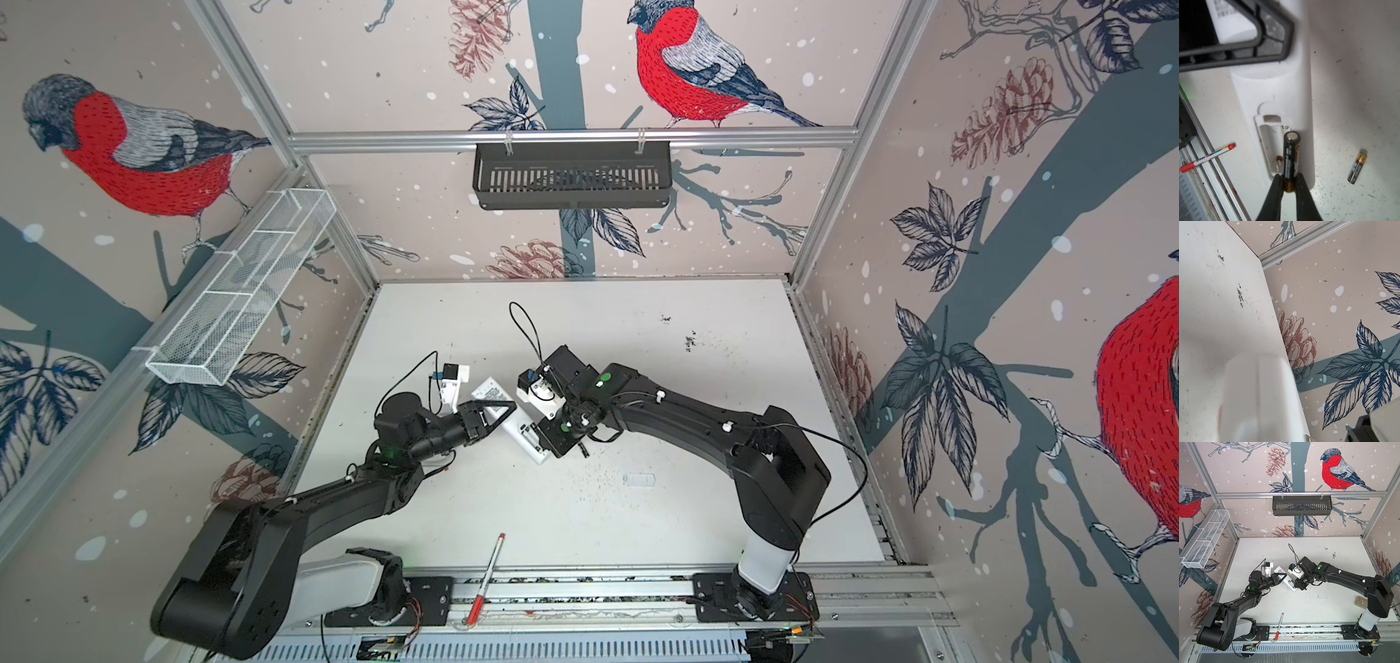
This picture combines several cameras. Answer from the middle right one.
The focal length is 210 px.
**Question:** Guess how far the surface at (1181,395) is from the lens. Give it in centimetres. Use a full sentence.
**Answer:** Relative to the camera, the surface at (1181,395) sits at a depth of 23.9 centimetres.

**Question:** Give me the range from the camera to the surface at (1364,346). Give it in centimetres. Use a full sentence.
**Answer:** The z-distance from the camera to the surface at (1364,346) is 76.3 centimetres.

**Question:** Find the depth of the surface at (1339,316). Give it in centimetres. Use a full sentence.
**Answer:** The range from the camera to the surface at (1339,316) is 79.9 centimetres.

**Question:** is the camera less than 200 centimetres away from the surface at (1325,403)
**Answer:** Yes

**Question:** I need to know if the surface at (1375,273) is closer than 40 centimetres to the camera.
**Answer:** No

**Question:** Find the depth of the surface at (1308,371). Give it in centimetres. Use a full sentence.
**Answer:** In camera coordinates, the surface at (1308,371) has a depth of 80.6 centimetres.

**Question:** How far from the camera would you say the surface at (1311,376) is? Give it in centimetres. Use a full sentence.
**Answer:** The distance between the lens and the surface at (1311,376) is 80.1 centimetres.

